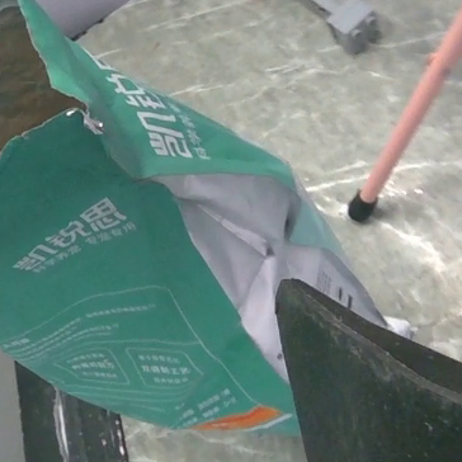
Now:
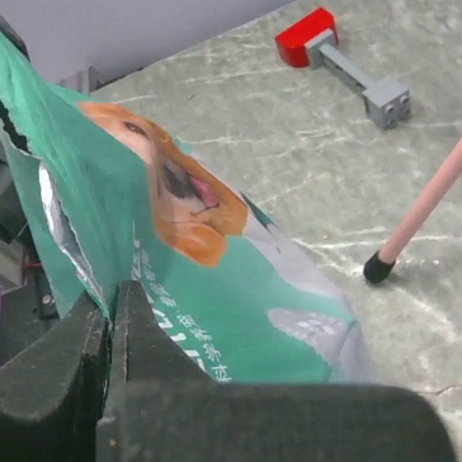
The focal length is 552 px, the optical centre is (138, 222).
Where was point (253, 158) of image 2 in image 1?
[226, 104]
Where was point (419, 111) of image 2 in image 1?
[388, 28]
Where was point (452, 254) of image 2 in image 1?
[434, 181]
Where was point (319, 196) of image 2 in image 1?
[296, 136]
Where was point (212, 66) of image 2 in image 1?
[172, 8]
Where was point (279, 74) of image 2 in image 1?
[241, 7]
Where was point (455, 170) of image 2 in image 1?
[421, 109]
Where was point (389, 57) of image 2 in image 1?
out of view
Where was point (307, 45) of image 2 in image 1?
out of view
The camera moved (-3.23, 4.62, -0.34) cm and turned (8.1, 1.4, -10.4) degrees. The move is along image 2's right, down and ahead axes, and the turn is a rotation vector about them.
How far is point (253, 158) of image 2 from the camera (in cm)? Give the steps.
Match in image 1: (226, 104)
Lens distortion: small
With the camera's turn undone = (226, 104) rotated by (-8.1, -1.4, 10.4) degrees = (223, 200)
Shift in y = 200 − 158 = 42 px
Pixels from centre = 200 − 222 = -22 px
Depth = (focal length × move down − pixels from centre × move ahead) / shift = (552 × 4.62 − (-22) × (-0.34)) / 42 = (2550.24 − 7.48) / 42 = 2542.76 / 42 = 60.5 cm
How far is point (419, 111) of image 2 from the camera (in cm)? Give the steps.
Match in image 1: (388, 28)
Lens distortion: small
With the camera's turn undone = (388, 28) rotated by (-8.1, -1.4, 10.4) degrees = (387, 158)
Shift in y = 158 − 111 = 47 px
Pixels from centre = 158 − 222 = -64 px
Depth = (focal length × move down − pixels from centre × move ahead) / shift = (552 × 4.62 − (-64) × (-0.34)) / 47 = (2550.24 − 21.76) / 47 = 2528.48 / 47 = 53.8 cm
